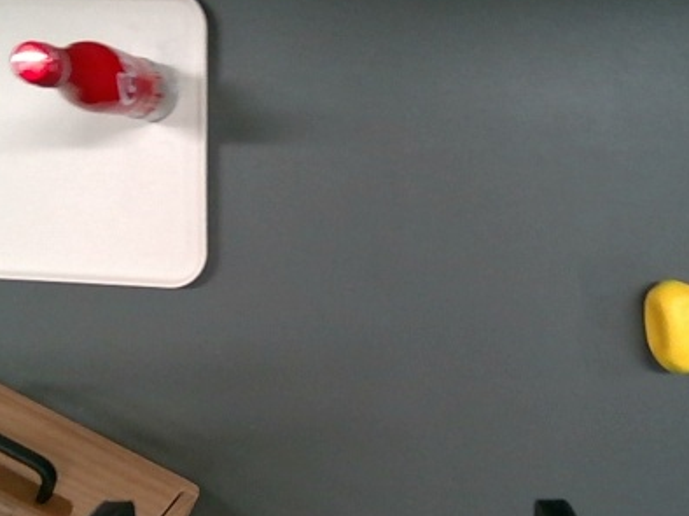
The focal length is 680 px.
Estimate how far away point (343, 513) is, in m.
0.658
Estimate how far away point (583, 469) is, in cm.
63.3
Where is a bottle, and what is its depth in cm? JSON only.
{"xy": [95, 76], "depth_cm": 47.8}
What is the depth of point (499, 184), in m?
0.598
